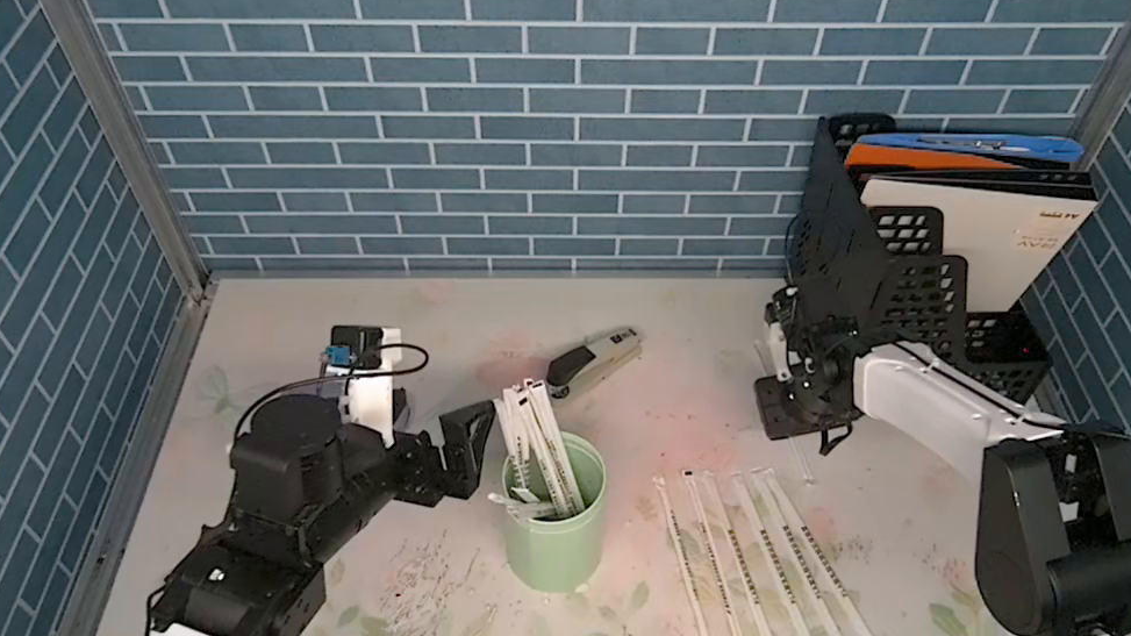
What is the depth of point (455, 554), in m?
0.961
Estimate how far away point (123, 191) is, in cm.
110.1
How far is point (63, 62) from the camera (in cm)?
97.0
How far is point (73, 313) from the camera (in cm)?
97.8
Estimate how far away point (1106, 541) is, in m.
0.544
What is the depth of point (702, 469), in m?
1.028
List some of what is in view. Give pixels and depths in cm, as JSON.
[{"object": "black mesh file holder", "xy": [849, 254], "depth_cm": 97.1}, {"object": "green cylindrical cup", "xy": [560, 552], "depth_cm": 87.4}, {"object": "blue folder", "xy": [1021, 151], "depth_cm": 96.9}]
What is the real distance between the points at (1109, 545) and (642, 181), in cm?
74.0
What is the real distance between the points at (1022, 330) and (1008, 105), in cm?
28.3
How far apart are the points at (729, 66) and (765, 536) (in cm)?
55.2
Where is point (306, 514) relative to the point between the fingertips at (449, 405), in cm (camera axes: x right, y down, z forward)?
-6.6, 5.9, -19.2
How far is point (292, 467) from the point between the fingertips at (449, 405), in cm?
22.5
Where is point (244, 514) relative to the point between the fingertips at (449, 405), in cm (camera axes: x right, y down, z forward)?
-10.5, 5.9, -19.3
